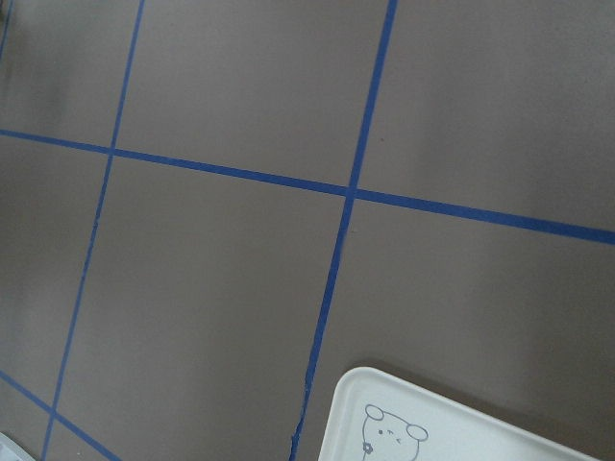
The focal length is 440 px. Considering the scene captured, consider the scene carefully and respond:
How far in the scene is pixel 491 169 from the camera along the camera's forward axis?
0.393 metres

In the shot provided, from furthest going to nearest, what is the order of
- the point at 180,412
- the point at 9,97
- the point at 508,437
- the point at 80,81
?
the point at 9,97
the point at 80,81
the point at 180,412
the point at 508,437

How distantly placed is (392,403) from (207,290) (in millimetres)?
248

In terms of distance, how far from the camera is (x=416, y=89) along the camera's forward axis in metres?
0.435

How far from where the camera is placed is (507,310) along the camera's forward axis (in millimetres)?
374

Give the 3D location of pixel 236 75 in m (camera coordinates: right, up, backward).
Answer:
(-0.087, 0.189, -0.545)

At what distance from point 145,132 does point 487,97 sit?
17.35 inches

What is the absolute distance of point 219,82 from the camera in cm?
55.8

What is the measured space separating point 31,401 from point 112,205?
0.328 m

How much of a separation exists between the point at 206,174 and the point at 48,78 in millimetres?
409

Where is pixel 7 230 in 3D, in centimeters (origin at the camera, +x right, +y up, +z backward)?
(-50.7, -0.4, -74.5)

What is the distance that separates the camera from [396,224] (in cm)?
42.8

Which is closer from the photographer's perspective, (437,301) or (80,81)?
(437,301)

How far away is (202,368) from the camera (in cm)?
51.7

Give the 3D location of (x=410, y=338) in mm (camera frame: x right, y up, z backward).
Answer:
(95, -101, -409)

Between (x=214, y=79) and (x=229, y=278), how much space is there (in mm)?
253

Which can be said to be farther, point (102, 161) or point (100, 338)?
point (102, 161)

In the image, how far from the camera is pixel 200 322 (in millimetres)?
527

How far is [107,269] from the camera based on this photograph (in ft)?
2.021

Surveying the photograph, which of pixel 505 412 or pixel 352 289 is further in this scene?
pixel 352 289

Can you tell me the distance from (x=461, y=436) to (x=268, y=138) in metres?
0.358

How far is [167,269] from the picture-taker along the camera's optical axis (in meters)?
0.562

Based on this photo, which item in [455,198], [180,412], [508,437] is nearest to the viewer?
[508,437]
